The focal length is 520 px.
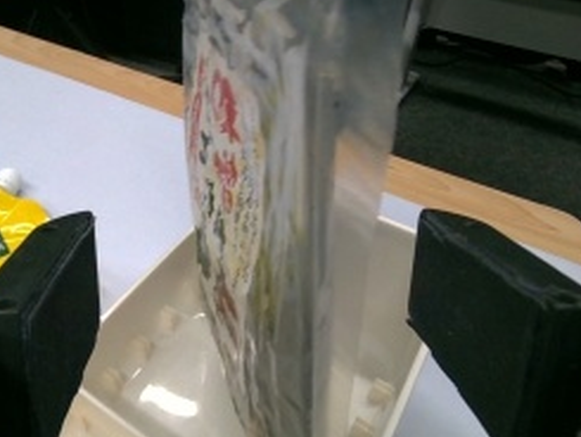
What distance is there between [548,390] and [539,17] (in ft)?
5.554

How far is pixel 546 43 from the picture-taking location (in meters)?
1.572

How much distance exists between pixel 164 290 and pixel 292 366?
163 millimetres

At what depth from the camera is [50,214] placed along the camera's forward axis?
1.216 feet

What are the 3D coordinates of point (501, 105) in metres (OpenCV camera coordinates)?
(0.686, -0.374, 1.822)

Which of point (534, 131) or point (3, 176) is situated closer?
point (3, 176)

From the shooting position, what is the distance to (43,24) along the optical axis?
150.9cm

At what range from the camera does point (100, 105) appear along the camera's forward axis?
480 millimetres

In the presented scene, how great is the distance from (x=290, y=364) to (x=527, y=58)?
2.093m

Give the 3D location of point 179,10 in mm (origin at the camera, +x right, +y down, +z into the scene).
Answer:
(-352, -654, 1577)

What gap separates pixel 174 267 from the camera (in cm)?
29.7

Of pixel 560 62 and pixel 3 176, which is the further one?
pixel 560 62

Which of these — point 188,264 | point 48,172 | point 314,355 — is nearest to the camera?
point 314,355

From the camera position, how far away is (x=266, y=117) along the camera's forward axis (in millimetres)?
134

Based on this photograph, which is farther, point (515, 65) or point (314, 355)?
point (515, 65)

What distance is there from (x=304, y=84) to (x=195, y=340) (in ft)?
0.771

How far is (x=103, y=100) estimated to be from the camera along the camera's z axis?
0.485 metres

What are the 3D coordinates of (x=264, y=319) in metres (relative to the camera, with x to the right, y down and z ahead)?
(-0.009, 0.031, 0.161)

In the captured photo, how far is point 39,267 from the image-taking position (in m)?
0.072

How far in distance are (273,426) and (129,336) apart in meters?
0.125

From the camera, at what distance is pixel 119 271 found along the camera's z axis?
0.342 metres

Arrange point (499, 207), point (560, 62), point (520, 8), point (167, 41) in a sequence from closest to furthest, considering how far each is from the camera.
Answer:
point (499, 207)
point (520, 8)
point (167, 41)
point (560, 62)

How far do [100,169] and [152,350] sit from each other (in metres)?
0.185
